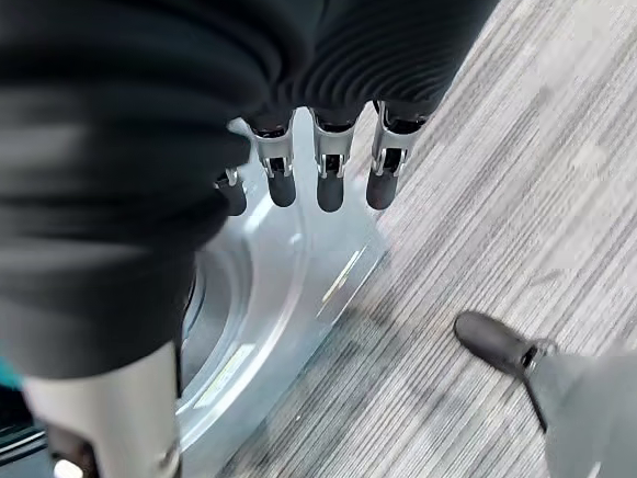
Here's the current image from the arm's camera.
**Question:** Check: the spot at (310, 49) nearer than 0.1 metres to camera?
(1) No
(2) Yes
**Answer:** (2)

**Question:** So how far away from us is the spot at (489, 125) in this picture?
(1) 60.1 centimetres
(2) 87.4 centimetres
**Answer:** (1)

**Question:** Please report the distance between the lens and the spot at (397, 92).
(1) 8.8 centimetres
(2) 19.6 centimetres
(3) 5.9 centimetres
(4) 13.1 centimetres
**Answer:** (1)

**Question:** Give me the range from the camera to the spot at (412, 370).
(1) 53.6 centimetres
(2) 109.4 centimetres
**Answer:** (1)

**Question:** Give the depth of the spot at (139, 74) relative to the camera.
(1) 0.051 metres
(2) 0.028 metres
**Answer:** (1)

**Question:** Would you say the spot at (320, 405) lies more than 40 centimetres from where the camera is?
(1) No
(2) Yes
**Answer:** (2)

